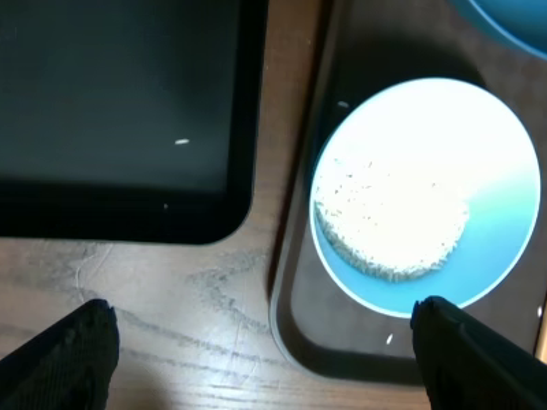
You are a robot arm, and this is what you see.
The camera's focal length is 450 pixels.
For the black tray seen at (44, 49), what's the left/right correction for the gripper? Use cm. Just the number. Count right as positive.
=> -11
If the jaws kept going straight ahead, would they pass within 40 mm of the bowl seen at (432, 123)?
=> No
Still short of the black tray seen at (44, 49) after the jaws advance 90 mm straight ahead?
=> Yes
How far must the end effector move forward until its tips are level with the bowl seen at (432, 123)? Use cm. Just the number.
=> 15
